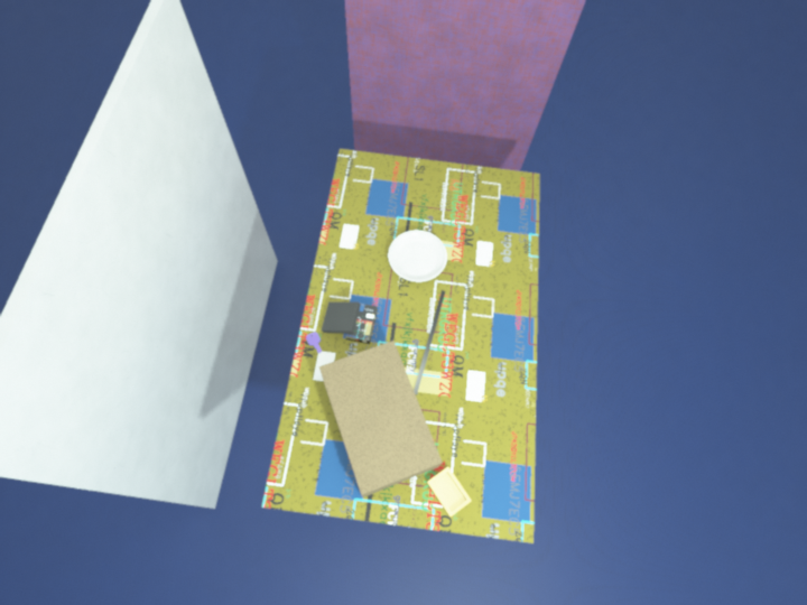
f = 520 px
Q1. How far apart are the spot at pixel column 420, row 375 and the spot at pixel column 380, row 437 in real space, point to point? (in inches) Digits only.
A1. 6.8

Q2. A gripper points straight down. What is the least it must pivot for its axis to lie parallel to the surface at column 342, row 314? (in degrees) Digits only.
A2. 65

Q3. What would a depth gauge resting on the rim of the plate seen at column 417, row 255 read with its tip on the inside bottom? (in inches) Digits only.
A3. 0.5

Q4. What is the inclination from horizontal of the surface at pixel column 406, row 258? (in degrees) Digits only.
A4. 0

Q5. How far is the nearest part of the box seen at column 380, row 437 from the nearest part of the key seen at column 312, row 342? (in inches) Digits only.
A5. 2.0

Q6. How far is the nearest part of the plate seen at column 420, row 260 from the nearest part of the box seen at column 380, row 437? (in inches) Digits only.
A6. 6.5

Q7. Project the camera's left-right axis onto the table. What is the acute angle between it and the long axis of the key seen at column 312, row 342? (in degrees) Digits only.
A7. 62

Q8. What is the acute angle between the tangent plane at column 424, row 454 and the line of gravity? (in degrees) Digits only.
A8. 90

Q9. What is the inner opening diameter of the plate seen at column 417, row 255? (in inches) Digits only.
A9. 4.8

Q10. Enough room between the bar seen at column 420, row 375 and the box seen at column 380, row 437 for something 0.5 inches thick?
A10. nope

